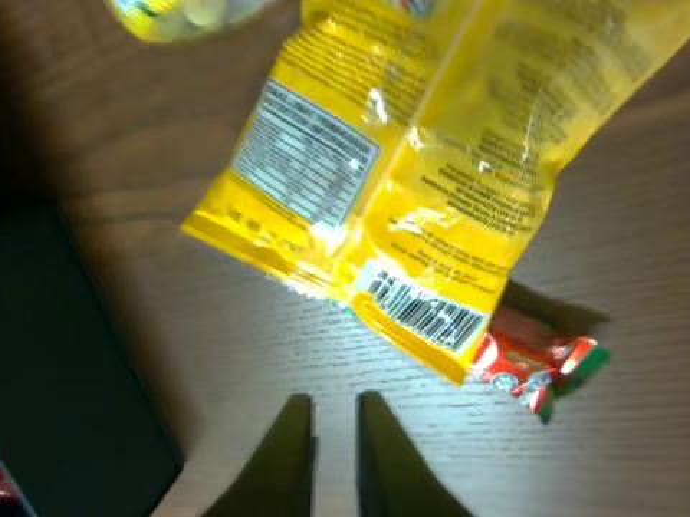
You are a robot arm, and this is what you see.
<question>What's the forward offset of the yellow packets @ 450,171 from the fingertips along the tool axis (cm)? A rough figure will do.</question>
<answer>5 cm</answer>
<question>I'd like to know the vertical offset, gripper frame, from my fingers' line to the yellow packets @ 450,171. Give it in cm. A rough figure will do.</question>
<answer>4 cm up</answer>
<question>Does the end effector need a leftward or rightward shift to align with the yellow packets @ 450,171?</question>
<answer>right</answer>
